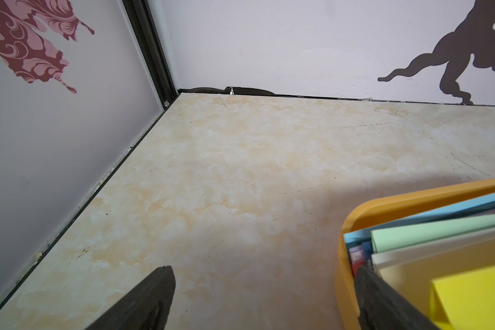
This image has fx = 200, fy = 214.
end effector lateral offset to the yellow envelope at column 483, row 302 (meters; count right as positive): +0.088
